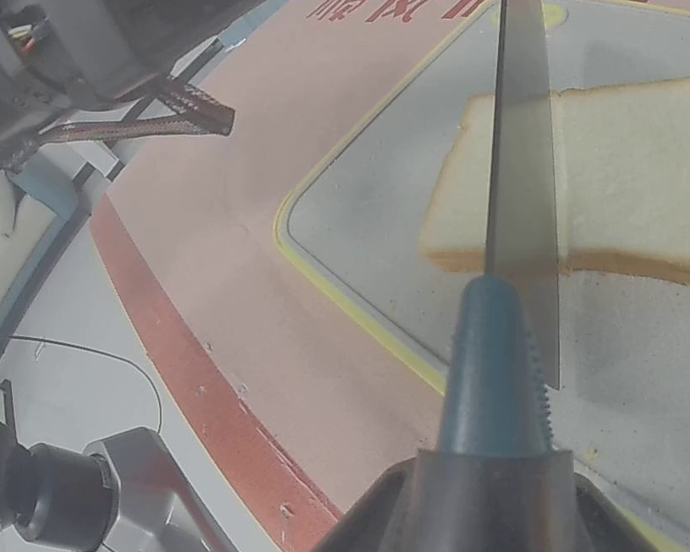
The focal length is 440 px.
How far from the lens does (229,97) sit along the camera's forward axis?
0.346m

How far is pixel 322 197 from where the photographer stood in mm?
204

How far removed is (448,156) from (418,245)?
0.038 metres

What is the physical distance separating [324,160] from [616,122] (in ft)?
0.457

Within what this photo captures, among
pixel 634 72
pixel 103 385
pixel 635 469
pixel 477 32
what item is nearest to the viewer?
pixel 635 469

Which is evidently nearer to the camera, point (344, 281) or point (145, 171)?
point (344, 281)

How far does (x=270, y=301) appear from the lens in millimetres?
193

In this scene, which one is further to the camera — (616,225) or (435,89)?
(435,89)

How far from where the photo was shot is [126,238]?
316 mm

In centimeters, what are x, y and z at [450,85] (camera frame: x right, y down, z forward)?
(4.6, -9.1, 19.6)

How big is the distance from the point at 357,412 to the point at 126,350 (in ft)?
6.611

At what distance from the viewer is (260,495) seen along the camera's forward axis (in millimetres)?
151

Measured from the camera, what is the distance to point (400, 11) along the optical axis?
274mm

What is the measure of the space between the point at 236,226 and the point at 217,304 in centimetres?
4.6

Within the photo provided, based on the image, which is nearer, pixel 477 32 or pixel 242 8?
pixel 242 8

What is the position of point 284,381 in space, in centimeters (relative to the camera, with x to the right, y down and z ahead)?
(-2.3, 3.9, 16.7)

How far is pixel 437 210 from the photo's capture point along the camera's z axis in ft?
0.482

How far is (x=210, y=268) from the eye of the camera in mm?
231

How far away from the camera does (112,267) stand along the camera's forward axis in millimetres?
308

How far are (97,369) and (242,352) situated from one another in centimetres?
215.4

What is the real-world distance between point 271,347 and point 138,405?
5.774 feet

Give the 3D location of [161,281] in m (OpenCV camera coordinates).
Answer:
(-0.104, 0.004, 0.256)

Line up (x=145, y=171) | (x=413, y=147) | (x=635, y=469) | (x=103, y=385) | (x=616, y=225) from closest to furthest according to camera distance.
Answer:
1. (x=635, y=469)
2. (x=616, y=225)
3. (x=413, y=147)
4. (x=145, y=171)
5. (x=103, y=385)
